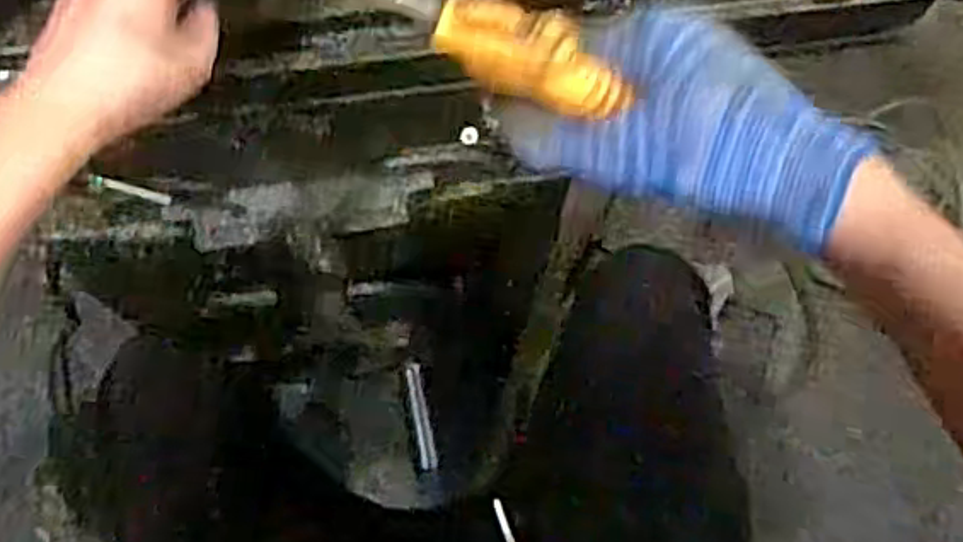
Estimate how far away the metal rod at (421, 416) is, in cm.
69.2
